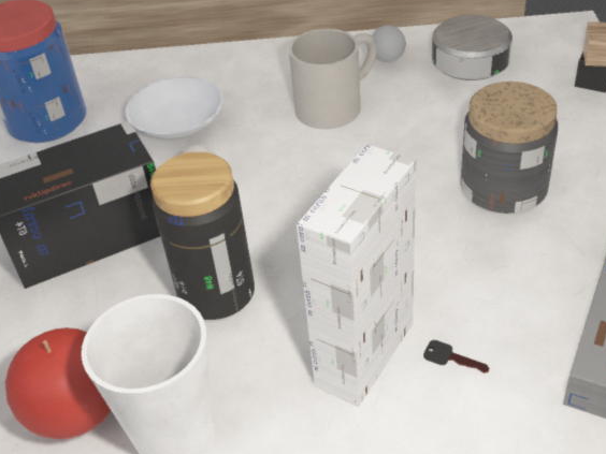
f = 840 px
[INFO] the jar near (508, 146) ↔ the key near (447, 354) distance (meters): 0.18
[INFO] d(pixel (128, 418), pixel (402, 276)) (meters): 0.21
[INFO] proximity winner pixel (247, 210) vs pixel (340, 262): pixel (340, 262)
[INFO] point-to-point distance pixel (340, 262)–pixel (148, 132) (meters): 0.38
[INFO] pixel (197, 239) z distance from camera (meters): 0.61
